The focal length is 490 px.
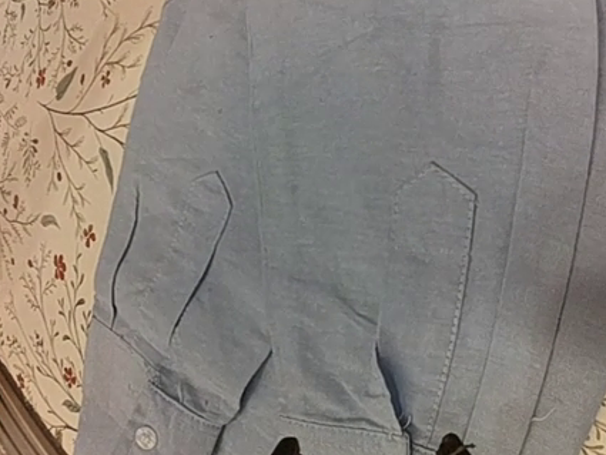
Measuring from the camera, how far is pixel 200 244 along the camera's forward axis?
0.756 feet

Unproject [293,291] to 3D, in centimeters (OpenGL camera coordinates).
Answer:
(-0.4, -2.6, -19.9)

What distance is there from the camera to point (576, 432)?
0.14 m

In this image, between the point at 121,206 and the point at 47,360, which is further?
the point at 47,360

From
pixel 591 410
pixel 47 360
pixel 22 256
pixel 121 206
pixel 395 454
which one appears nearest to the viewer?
pixel 591 410

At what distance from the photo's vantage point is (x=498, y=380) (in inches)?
6.01

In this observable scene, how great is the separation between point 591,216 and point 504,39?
0.229 ft

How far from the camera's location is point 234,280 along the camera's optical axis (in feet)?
0.71

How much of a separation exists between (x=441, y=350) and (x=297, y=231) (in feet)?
0.24

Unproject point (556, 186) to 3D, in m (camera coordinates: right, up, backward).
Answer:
(0.084, 0.013, -0.145)

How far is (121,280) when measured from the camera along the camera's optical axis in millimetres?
262

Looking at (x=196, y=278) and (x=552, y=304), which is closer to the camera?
(x=552, y=304)

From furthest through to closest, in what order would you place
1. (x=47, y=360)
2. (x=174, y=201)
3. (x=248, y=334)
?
(x=47, y=360) > (x=174, y=201) > (x=248, y=334)

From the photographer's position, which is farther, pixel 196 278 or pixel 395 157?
pixel 196 278

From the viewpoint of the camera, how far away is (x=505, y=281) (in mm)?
152

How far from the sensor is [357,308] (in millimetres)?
184

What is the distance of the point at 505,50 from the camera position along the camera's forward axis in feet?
0.51

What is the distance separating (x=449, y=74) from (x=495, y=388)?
11.4 cm

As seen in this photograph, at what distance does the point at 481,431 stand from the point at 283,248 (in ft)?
0.35

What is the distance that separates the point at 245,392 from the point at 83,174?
0.617 feet

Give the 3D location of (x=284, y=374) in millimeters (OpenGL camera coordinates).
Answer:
(-9, -62, -199)

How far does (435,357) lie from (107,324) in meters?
0.19

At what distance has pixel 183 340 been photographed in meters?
0.23
